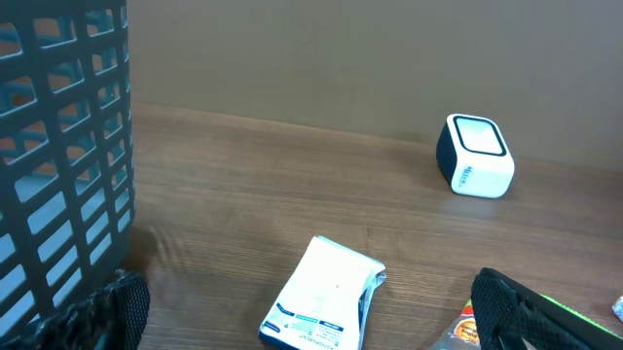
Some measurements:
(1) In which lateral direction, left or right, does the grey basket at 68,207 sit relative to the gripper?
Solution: Left
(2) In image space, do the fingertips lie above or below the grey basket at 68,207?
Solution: Below
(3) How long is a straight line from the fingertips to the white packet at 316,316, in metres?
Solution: 0.175 metres
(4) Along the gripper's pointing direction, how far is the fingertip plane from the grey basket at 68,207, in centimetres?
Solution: 9.3 centimetres
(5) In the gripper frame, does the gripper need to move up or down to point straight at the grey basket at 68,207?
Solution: Down
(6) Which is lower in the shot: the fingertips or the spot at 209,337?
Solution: The spot at 209,337
